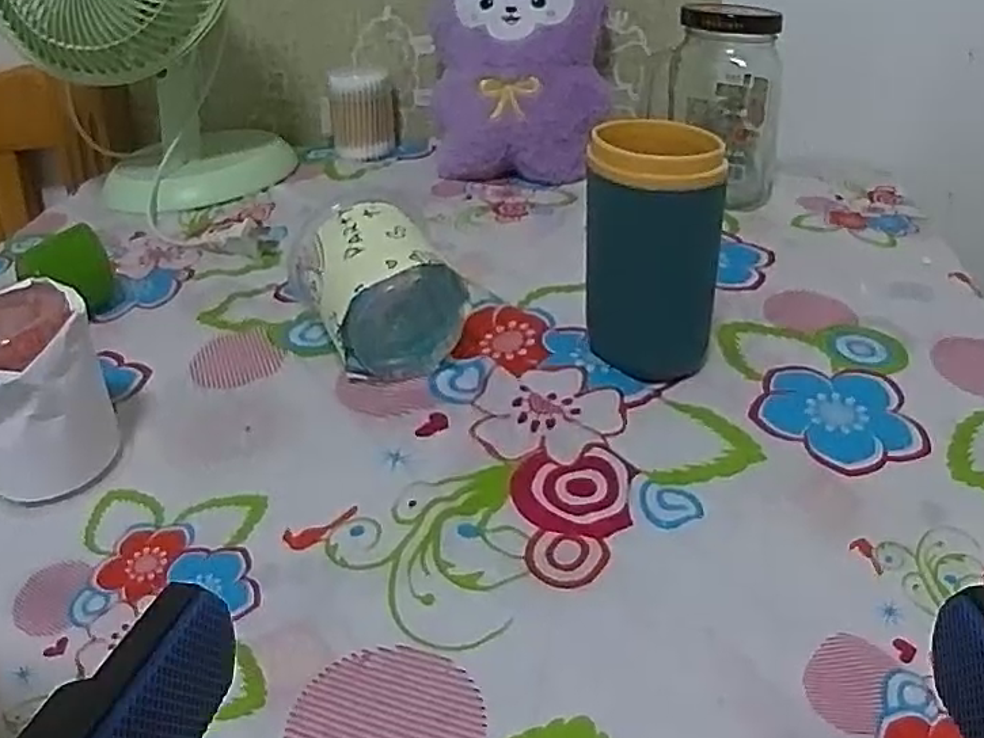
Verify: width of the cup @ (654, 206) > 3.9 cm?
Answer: Yes.
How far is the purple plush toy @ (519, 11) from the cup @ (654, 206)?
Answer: 32.6 cm.
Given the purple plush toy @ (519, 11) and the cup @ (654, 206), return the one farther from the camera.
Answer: The purple plush toy.
